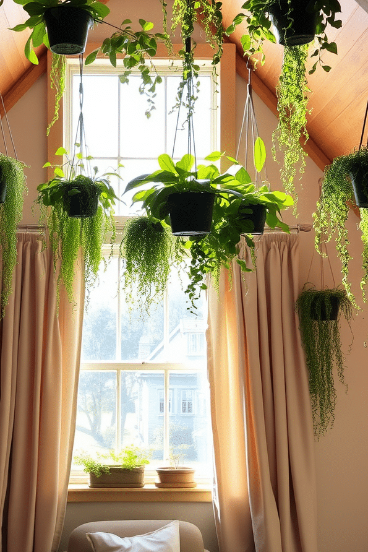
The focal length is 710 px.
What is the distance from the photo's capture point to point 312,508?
12.8 ft

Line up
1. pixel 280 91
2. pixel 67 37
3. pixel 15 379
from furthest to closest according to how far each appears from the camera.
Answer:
pixel 15 379, pixel 280 91, pixel 67 37

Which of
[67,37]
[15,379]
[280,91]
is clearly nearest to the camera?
[67,37]

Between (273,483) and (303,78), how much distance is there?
2332 millimetres

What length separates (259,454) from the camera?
3882mm

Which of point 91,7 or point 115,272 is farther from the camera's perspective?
point 115,272

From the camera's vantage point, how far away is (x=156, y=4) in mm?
4382

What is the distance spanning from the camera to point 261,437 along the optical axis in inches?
153

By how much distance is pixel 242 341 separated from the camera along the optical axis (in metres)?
4.04

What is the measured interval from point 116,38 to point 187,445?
8.75ft

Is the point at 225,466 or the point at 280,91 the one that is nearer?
the point at 280,91

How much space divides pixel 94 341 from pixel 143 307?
0.37 metres

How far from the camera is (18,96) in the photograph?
4.21 m

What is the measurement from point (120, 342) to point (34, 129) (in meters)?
1.39

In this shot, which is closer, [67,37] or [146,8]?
[67,37]

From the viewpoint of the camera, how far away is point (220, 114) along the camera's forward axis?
170 inches

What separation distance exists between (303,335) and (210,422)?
723mm

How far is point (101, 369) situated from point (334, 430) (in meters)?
1.42

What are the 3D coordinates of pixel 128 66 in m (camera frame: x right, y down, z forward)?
(-0.19, -0.72, 2.44)

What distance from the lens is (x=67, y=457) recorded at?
3.93m

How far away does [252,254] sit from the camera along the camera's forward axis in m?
3.64

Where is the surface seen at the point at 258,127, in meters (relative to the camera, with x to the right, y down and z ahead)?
(0.45, -0.90, 4.35)

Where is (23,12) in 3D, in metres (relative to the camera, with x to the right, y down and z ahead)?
(-0.85, -1.39, 3.76)
